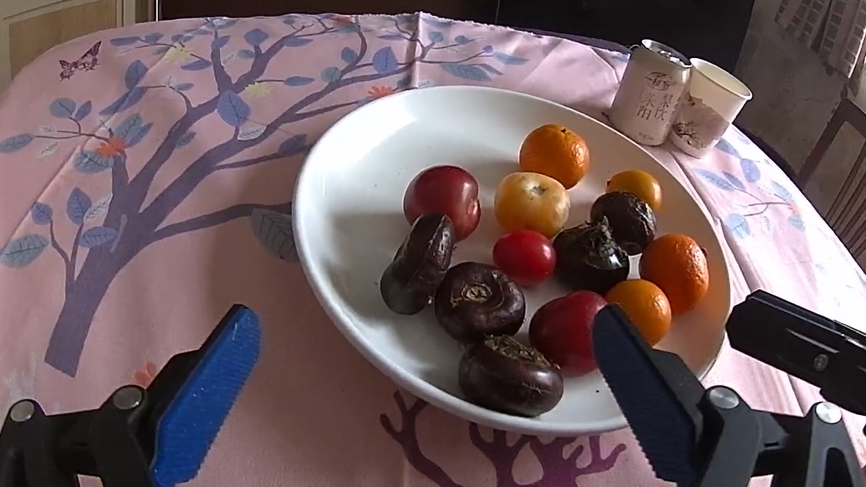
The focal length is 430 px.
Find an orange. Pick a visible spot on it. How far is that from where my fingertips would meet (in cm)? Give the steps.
Where the fingertips would meet: pixel (424, 305), depth ≈ 13.1 cm
Orange: pixel (555, 152), depth ≈ 25.7 cm
Ahead = object depth - fingertip depth = 25.7 - 13.1 = 12.6 cm
Right of the fingertips ≈ 8.2 cm
Down from the fingertips ≈ -6.1 cm
Total distance = sqrt(ahead^2 + right^2 + down^2) = sqrt(12.6^2 + 8.2^2 + (-6.1)^2) = 16.2 cm
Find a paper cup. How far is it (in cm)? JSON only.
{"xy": [716, 95], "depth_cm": 31.8}
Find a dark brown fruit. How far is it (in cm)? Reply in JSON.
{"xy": [501, 373], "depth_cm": 14.2}
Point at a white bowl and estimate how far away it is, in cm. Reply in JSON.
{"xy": [347, 208], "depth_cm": 22.9}
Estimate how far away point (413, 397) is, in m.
0.168
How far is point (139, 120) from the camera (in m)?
0.281
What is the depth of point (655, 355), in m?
0.082
